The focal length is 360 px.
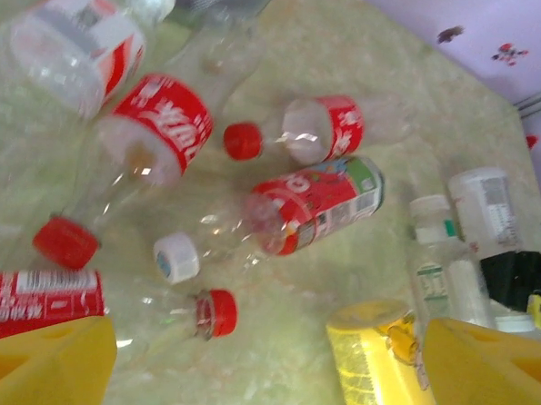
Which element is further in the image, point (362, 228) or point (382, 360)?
point (362, 228)

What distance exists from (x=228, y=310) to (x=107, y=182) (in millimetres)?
108

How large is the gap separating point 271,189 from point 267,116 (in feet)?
0.37

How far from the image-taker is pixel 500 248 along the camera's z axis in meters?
0.42

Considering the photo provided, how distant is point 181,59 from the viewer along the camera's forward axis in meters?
0.28

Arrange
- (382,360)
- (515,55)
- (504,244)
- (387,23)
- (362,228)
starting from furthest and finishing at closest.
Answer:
(515,55) > (387,23) > (504,244) > (362,228) > (382,360)

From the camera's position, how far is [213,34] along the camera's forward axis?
32.2 cm

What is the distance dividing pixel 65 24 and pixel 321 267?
0.27 meters

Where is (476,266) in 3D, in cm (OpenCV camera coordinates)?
(22.5, 7.0, 39.1)

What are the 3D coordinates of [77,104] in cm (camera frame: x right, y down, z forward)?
(-11.7, -6.0, 21.4)

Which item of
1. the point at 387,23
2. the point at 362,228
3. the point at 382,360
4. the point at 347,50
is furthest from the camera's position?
the point at 387,23

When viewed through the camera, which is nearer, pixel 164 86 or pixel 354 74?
pixel 164 86

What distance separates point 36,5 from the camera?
8.08 inches

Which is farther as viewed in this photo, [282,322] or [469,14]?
[469,14]

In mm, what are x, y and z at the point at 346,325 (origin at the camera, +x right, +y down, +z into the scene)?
(57, 92, 268)

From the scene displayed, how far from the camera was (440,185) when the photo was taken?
495 mm

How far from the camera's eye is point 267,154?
339 mm

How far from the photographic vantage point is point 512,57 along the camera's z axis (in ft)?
2.20

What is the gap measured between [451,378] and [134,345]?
0.532ft

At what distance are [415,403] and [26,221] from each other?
28.6cm

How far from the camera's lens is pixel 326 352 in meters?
0.31

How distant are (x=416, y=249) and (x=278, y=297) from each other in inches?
8.21

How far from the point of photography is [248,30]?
1.102 ft
